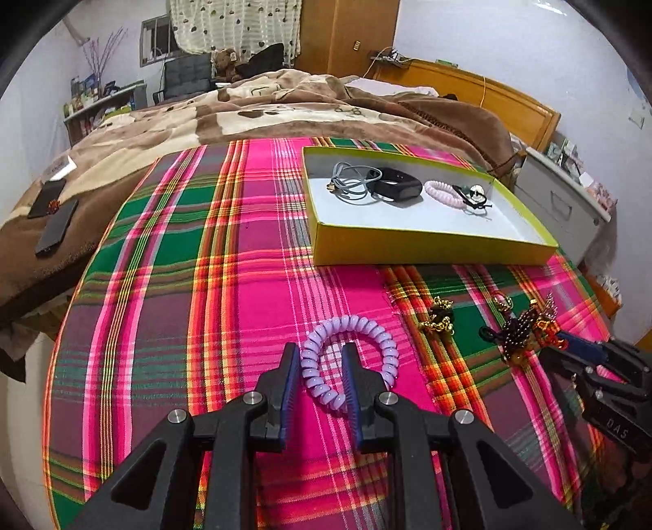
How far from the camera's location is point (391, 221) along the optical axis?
0.700 ft

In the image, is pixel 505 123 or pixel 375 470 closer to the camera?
pixel 375 470

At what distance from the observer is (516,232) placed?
0.816 ft

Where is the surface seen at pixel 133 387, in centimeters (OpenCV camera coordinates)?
(-10.4, 5.6, 9.9)

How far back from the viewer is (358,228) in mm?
148

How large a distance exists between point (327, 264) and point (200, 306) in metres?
0.089

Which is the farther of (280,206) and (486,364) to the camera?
(280,206)

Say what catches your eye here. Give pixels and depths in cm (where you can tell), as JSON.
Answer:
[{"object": "plaid cloth", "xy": [204, 285], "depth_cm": 15.0}, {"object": "lilac spiral hair tie", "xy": [389, 352]}, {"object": "brown blanket", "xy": [265, 114], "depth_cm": 61.0}]

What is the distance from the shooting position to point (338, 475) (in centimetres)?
9.0

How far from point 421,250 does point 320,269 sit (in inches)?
2.94

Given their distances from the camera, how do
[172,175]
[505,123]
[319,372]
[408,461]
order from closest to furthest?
[408,461]
[319,372]
[172,175]
[505,123]

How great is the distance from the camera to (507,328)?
0.448ft

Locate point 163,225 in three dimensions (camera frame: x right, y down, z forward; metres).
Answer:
(-0.141, -0.052, 0.184)

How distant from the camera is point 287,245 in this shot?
18.2 cm

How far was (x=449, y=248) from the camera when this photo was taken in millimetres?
172

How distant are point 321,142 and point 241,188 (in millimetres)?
182

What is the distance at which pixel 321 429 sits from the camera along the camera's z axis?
104 mm

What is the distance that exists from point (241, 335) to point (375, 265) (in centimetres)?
10.4
